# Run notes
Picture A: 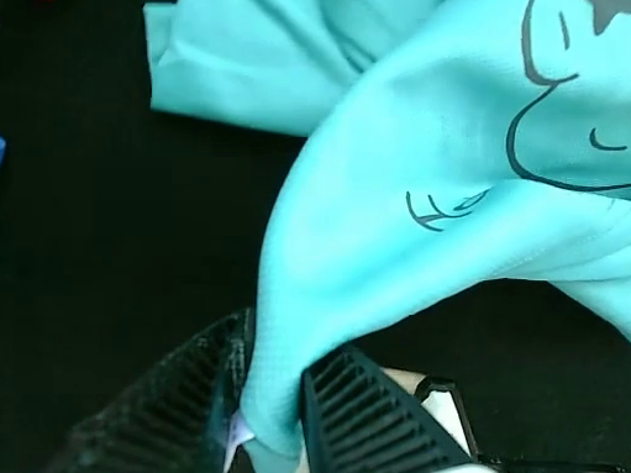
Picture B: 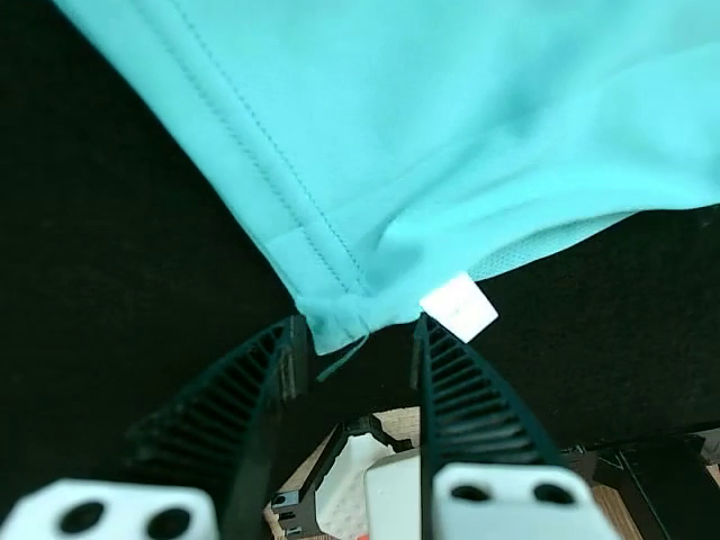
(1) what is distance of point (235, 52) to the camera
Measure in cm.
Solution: About 12.6 cm.
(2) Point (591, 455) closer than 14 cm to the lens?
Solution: No.
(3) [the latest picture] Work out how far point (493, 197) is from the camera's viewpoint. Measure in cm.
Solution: About 14.4 cm.
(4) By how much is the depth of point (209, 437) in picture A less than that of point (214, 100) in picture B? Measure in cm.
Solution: 3.6 cm.
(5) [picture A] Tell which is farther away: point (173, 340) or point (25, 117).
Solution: Point (173, 340).
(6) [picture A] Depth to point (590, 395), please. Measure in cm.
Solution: About 29.5 cm.
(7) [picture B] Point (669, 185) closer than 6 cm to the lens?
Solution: No.
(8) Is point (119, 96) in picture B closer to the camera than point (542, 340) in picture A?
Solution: Yes.
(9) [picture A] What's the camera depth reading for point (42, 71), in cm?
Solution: About 22.2 cm.
